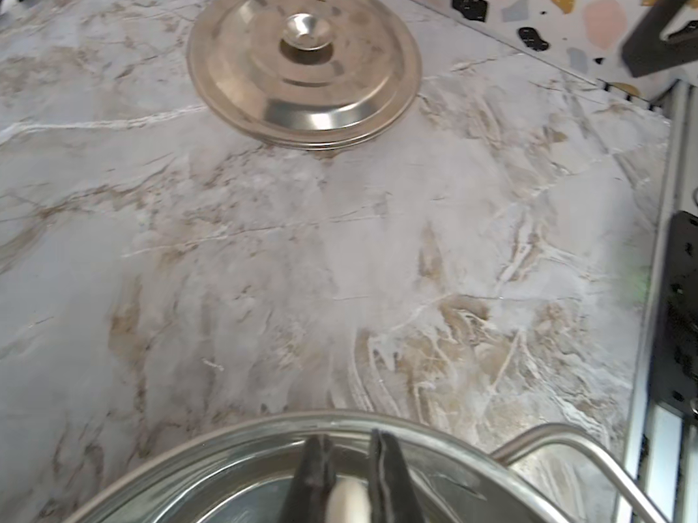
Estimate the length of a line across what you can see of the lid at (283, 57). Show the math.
Real size ≈ 26.0 cm
Edges: (188, 40), (418, 82)
Apparent size = √((418 - 188)² + (82 - 40)²) = 234 px
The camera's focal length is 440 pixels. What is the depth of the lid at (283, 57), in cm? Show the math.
Depth = focal length × real size / apparent size = 440 × 26.0 / 234 = 48.9 cm
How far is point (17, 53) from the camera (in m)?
0.447
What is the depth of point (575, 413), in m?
0.352
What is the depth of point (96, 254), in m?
0.358
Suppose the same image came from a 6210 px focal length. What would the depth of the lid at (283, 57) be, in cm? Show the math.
Depth = focal length × real size / apparent size = 6210 × 26.0 / 234 = 690.0 cm
